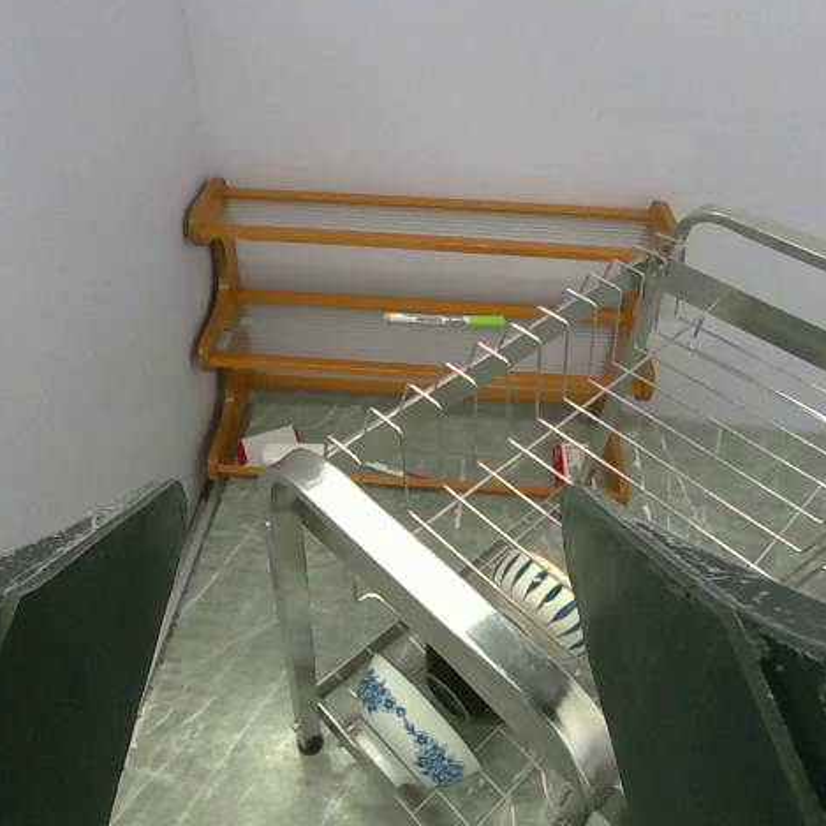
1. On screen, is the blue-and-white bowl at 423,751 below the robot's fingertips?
Yes.
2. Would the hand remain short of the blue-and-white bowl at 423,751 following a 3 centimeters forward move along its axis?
yes
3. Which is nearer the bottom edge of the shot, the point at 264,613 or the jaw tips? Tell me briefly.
The point at 264,613 is closer to the bottom edge than the jaw tips.
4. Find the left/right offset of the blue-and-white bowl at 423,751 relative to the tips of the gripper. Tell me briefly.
Just about 3.2 centimeters right.
